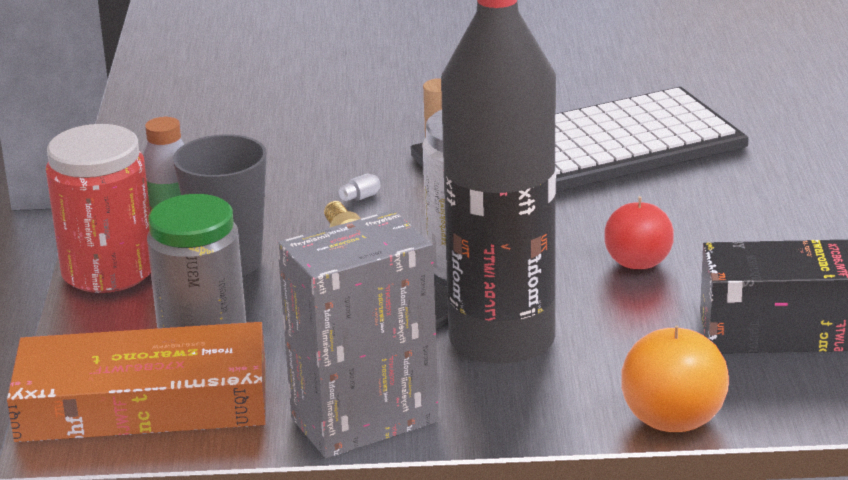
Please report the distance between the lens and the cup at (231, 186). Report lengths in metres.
1.61 metres
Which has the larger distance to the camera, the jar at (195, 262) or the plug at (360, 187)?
the plug
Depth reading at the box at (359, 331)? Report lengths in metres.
1.39 metres
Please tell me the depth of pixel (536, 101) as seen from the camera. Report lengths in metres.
1.43 metres
